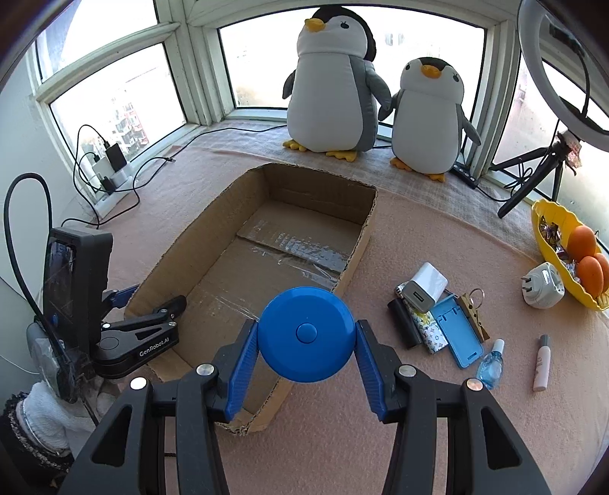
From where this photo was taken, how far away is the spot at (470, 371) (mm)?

177 mm

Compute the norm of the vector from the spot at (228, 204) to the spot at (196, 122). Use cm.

53.0 cm

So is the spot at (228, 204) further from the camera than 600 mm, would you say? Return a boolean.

False

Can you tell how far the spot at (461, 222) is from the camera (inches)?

11.2 in

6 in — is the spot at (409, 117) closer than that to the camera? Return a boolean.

False

